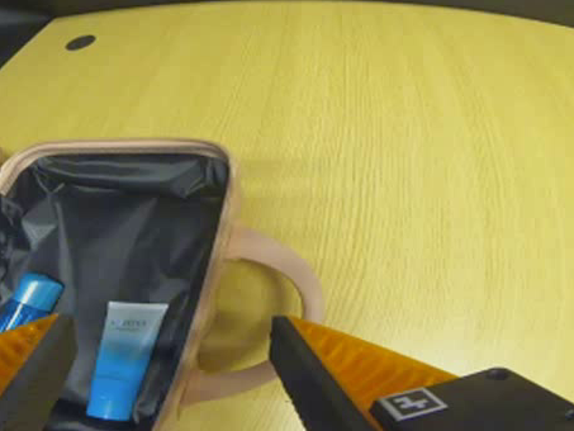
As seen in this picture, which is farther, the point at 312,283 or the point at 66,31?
the point at 66,31

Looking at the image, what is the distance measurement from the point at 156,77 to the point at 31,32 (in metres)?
0.329

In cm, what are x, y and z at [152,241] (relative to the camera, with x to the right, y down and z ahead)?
(-11.4, 2.6, 31.6)

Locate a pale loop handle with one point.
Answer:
(280, 308)

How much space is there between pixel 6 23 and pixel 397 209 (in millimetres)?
678

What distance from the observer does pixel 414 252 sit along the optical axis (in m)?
0.321

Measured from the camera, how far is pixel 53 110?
42.0 centimetres

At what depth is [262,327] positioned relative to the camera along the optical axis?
11.56 inches

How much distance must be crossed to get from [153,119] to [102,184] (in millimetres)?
120

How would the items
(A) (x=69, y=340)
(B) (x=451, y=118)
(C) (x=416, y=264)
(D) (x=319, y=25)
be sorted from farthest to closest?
(D) (x=319, y=25) → (B) (x=451, y=118) → (C) (x=416, y=264) → (A) (x=69, y=340)

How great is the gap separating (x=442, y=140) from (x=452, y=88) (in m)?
0.111

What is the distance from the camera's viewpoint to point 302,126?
0.394 meters

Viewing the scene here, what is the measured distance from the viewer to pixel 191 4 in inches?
21.57

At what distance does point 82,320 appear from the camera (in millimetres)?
278

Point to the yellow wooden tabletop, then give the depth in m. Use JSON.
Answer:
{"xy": [426, 193], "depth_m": 0.352}

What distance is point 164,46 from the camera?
1.566 ft

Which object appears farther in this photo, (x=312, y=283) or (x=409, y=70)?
(x=409, y=70)

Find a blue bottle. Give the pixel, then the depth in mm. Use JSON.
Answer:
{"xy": [29, 302], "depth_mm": 267}

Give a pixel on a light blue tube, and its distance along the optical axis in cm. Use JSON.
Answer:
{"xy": [122, 360], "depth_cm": 24.4}

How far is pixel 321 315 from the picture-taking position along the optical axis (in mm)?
277

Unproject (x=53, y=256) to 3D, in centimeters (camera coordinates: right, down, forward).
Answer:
(-21.1, 4.6, 30.6)
